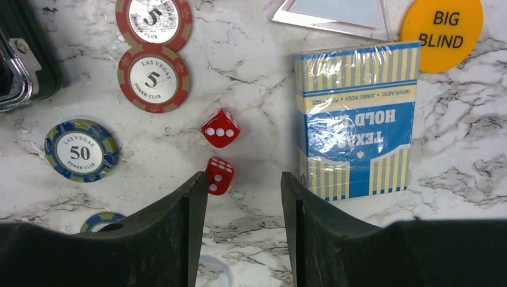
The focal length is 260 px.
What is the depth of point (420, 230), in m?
0.033
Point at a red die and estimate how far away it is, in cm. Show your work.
Pixel: (220, 130)
Endpoints: (208, 140), (233, 118)
Span in the image = sqrt((233 - 208)^2 + (140 - 118)^2) = 33 px
Actual span ≈ 1.9 cm
Distance from the camera = focal length * actual span / span in the image = 260 * 1.9 / 33 = 15.0 cm
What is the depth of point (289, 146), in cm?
17.2
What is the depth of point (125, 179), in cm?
17.0
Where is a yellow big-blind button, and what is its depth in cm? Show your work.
Pixel: (442, 22)
Endpoints: (400, 36), (479, 36)
Span in the image = 479 - 400 = 79 px
Actual span ≈ 4.9 cm
Distance from the camera = focal length * actual span / span in the image = 260 * 4.9 / 79 = 16.1 cm
